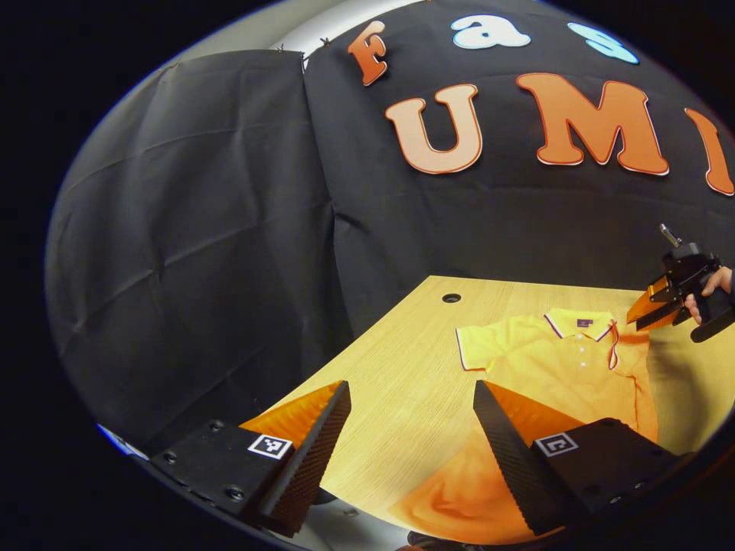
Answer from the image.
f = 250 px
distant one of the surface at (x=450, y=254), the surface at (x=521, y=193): The surface at (x=450, y=254).
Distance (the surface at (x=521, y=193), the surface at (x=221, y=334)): 98 centimeters.
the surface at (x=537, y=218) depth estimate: 53 centimeters.
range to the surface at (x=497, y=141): 49 centimeters.
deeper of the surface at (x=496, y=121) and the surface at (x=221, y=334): The surface at (x=221, y=334).
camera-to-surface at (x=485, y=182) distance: 59 centimeters.
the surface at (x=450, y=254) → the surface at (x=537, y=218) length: 32 centimeters.
